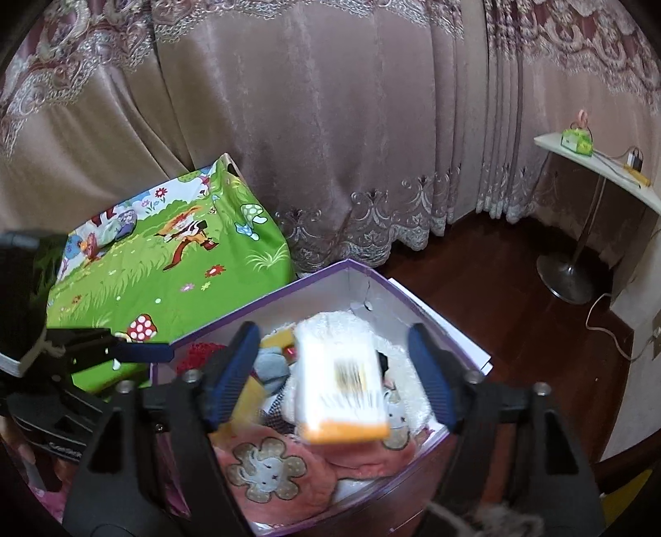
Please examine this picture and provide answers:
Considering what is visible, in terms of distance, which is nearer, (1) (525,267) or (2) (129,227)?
(2) (129,227)

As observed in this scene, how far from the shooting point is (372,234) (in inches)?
40.23

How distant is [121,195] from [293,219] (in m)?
0.613

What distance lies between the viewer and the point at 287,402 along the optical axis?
0.806 feet

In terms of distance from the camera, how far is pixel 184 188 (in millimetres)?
670

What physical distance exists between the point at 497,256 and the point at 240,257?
134.8cm

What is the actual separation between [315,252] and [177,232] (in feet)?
1.859

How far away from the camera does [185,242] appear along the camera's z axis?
0.452m

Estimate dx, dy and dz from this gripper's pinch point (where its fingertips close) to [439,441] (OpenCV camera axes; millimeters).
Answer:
(88, 120, 31)

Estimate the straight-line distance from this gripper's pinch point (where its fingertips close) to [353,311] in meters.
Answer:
0.248

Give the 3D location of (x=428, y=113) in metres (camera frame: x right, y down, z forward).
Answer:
(0.343, -0.526, 0.775)

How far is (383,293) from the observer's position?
1.043 ft

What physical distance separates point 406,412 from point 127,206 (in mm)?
898

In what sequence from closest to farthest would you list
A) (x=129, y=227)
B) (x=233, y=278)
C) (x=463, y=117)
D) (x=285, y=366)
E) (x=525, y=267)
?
(x=285, y=366), (x=233, y=278), (x=129, y=227), (x=463, y=117), (x=525, y=267)

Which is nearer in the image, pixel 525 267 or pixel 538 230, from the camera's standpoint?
pixel 525 267

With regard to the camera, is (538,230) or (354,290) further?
(538,230)

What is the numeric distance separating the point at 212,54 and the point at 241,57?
82 millimetres

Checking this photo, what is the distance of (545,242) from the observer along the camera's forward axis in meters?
1.218

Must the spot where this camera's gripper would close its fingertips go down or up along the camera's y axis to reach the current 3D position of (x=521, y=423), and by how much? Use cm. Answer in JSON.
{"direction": "down", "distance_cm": 2.0}

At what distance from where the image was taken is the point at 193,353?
24.0 cm

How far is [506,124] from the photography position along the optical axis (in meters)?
1.014

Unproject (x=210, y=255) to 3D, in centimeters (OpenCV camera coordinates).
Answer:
(-21.6, -0.3, 40.4)

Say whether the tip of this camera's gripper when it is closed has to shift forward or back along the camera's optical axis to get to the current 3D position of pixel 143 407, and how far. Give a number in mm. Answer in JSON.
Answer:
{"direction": "back", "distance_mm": 74}

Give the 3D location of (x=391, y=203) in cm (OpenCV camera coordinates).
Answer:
(22.1, -21.1, 96.9)

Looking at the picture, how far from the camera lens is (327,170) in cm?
81.6

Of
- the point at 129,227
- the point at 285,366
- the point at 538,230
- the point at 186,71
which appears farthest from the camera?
the point at 538,230

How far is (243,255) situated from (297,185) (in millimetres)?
452
